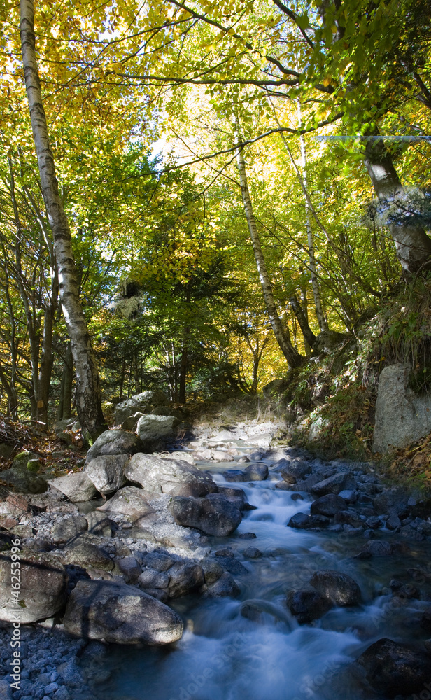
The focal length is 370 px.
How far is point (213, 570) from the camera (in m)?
3.639
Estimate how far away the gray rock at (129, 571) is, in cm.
354.7
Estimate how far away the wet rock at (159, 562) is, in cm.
368.8
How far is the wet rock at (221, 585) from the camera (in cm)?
345.7
